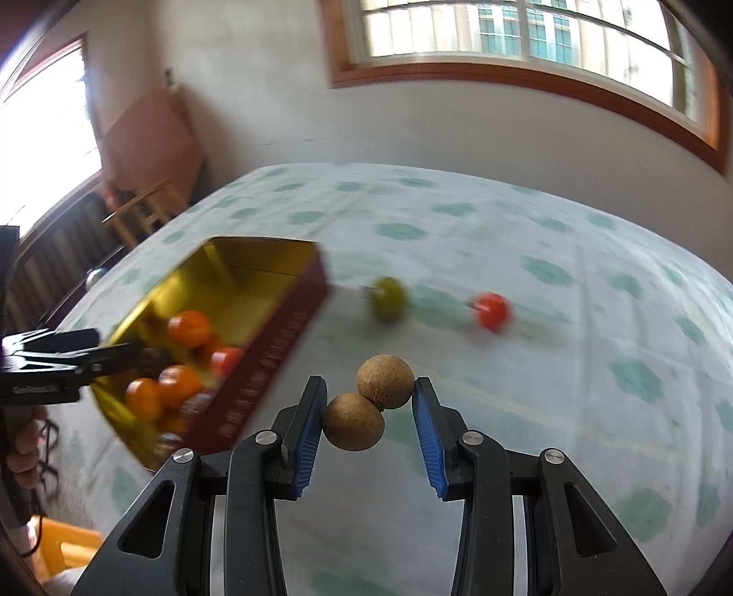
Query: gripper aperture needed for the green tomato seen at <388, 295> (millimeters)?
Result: It measures about 30 mm.
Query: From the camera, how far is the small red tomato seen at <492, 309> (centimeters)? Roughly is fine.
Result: Estimated at 21 cm.
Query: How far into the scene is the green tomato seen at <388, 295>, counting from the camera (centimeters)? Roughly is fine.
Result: Its depth is about 22 cm.
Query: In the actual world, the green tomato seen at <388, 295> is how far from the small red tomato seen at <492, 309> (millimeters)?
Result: Estimated: 85 mm.
